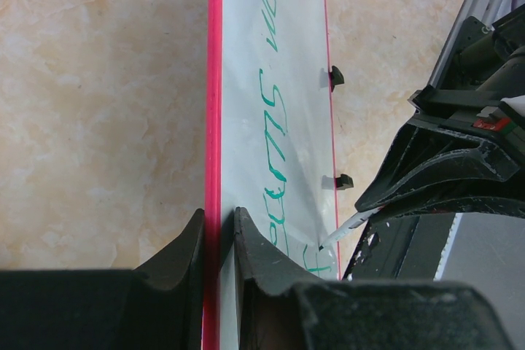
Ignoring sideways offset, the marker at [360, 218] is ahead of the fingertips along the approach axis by 60 millimetres.
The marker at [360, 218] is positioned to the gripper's right.
